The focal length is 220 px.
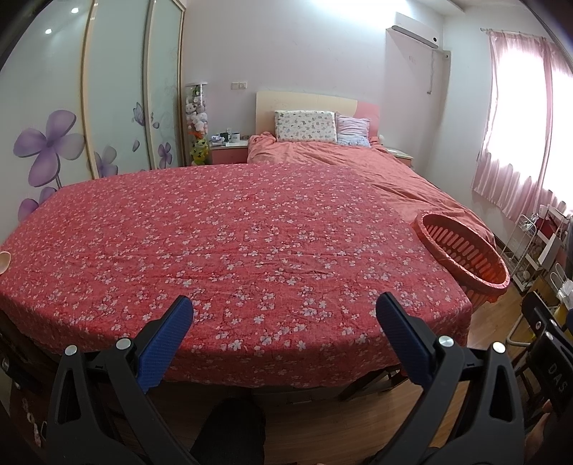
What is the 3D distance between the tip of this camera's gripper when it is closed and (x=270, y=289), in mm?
139

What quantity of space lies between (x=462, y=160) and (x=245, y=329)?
130.56 inches

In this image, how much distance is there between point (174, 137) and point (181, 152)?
0.272 metres

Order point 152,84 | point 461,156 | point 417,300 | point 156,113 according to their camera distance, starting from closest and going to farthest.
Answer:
point 417,300, point 152,84, point 156,113, point 461,156

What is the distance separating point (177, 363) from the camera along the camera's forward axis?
0.194 metres

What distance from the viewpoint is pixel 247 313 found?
0.760ft

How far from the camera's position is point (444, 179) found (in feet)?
8.446

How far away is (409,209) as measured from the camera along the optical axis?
102.5cm

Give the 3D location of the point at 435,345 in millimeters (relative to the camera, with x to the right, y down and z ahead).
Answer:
(57, 42, 62)

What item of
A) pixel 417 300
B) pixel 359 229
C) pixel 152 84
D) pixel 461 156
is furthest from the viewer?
pixel 461 156

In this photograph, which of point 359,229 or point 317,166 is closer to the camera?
point 359,229

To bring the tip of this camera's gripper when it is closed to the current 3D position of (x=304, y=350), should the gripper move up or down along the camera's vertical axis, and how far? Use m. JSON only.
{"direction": "down", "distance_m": 0.086}

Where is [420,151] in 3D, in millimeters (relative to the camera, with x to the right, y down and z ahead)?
(2096, -1274, 2801)

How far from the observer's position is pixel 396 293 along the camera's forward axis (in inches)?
10.38

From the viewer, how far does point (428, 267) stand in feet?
1.005

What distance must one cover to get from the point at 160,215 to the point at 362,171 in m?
1.524

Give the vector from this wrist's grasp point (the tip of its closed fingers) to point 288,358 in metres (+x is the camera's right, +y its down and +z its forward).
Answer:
(0.003, 0.098, 0.078)

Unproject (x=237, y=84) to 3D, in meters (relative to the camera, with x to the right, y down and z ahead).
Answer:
(-0.559, -1.709, 2.075)

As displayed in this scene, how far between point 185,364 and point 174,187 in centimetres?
44.6

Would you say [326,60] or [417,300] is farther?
[326,60]

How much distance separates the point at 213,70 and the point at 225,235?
2552mm

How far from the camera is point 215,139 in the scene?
2157 mm

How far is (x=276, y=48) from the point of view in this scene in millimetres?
1874

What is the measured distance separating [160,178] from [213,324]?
0.522 meters

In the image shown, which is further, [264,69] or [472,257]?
[264,69]

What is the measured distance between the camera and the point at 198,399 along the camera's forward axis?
630 mm

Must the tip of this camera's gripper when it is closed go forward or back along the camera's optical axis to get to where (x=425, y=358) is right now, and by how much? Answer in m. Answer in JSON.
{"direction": "back", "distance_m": 0.071}
